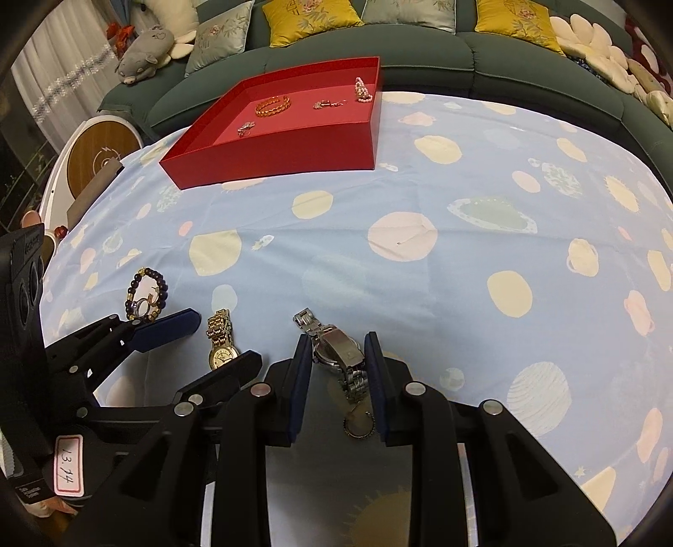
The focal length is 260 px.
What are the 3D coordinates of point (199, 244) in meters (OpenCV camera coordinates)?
(-0.119, -0.024, 0.201)

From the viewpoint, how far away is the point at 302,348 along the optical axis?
0.11m

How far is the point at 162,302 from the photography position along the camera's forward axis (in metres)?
0.18

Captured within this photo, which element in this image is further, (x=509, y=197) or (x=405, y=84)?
(x=405, y=84)

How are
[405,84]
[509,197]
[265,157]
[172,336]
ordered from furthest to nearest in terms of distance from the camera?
1. [405,84]
2. [265,157]
3. [509,197]
4. [172,336]

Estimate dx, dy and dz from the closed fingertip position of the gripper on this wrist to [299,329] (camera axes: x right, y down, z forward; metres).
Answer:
(-0.023, -0.003, 0.023)

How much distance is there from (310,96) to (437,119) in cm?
19.9

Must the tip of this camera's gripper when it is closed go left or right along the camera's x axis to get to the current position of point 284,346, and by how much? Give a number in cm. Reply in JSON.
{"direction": "left", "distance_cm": 3.2}

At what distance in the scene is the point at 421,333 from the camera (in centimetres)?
13.7

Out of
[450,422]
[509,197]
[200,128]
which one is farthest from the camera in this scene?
[200,128]

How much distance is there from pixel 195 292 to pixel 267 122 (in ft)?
0.84

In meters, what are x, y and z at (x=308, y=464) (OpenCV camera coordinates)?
(-0.015, 0.103, 0.111)

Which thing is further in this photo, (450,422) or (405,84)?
(405,84)

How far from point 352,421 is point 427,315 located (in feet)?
0.24

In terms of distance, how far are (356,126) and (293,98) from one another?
0.808ft

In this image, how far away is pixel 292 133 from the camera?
18.6 cm

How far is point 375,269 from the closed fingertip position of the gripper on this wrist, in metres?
0.06

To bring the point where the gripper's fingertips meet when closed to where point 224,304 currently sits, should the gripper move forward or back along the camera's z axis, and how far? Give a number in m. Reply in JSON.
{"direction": "forward", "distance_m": 0.042}

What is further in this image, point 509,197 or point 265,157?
point 265,157

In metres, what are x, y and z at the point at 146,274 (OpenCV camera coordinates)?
(-0.187, 0.002, 0.205)

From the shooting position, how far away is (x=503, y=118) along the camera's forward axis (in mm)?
230

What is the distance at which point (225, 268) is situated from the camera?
18.7 cm

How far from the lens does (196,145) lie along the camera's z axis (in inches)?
10.87

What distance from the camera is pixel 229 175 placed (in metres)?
0.24

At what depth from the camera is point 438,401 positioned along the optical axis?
0.232ft

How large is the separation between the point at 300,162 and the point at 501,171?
7.18 inches

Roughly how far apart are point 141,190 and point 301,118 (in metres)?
0.26
